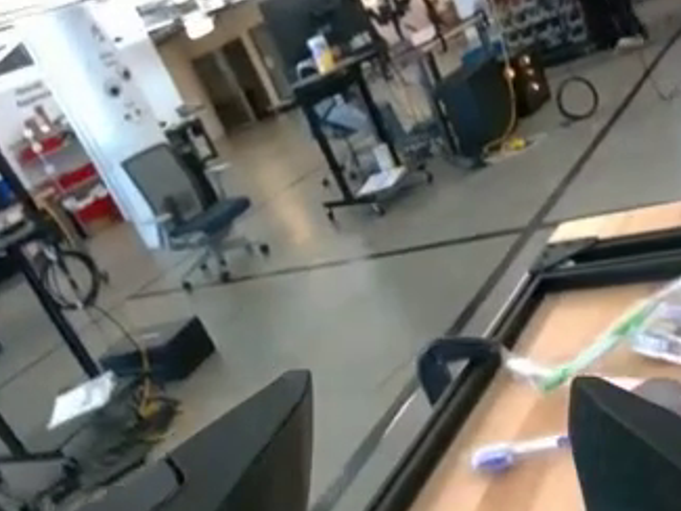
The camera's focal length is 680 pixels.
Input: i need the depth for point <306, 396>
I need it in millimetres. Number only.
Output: 98
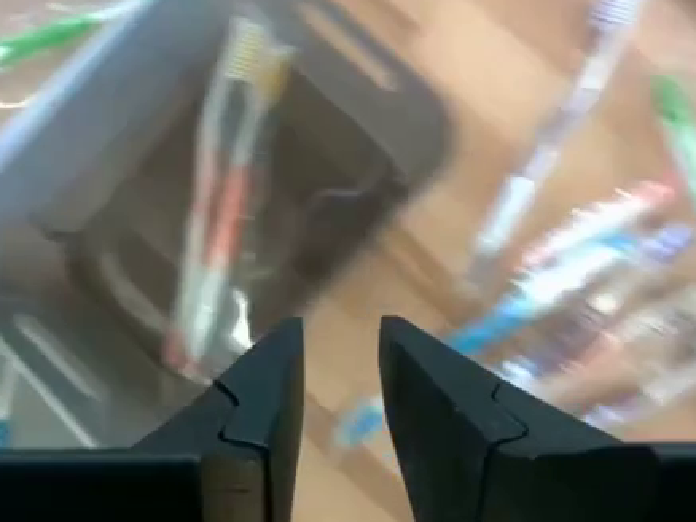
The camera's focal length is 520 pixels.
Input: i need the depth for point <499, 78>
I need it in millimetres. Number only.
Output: 302
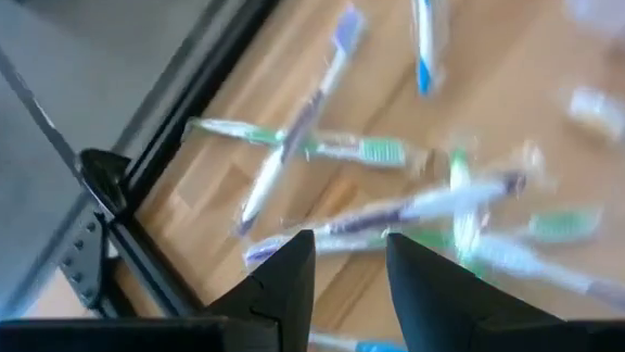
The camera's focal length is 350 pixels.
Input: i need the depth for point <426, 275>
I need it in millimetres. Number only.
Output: 75
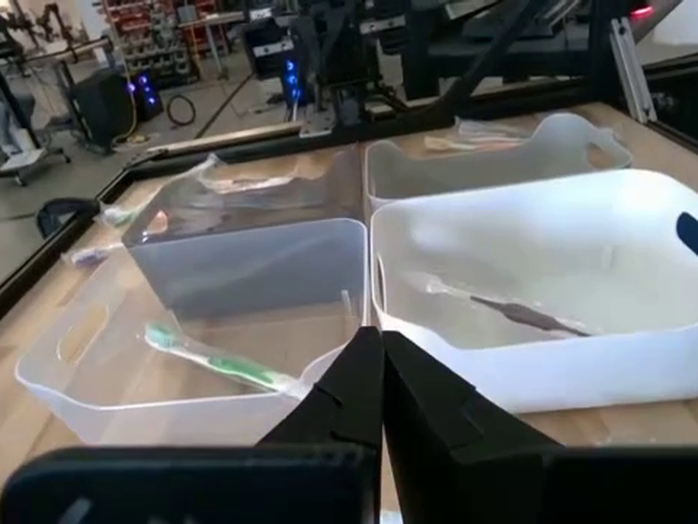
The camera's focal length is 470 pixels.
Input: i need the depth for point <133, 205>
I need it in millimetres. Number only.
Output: 664
